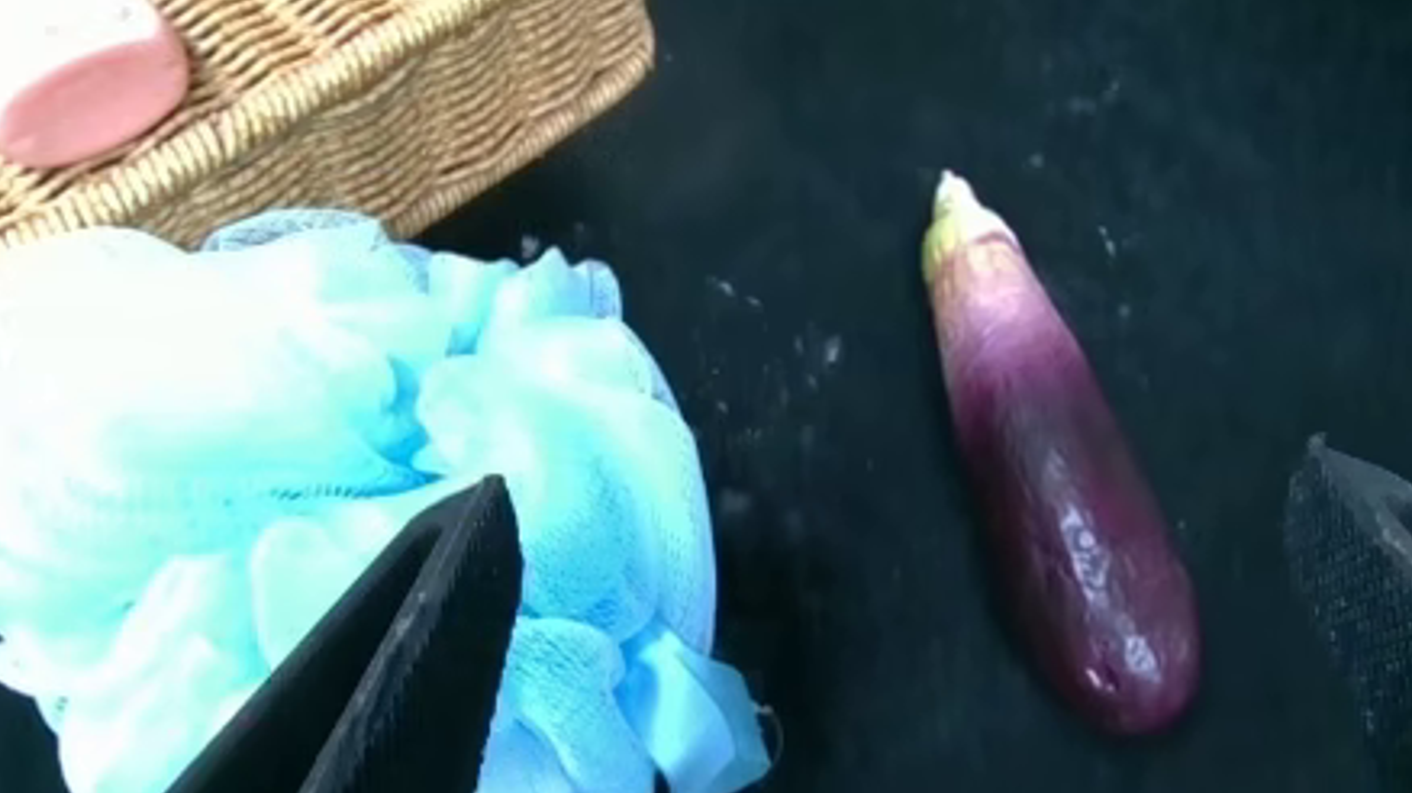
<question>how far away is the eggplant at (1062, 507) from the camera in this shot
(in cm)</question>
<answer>From the viewpoint of this photo, the eggplant at (1062, 507) is 26 cm away.</answer>
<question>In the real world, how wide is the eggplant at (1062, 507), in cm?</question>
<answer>Edge to edge, the eggplant at (1062, 507) spans 4 cm.</answer>
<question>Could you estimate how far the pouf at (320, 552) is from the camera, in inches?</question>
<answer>Along the camera's viewing axis, the pouf at (320, 552) is 6 in out.</answer>
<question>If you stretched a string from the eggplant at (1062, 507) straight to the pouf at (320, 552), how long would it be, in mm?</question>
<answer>The distance of the eggplant at (1062, 507) from the pouf at (320, 552) is about 167 mm.</answer>
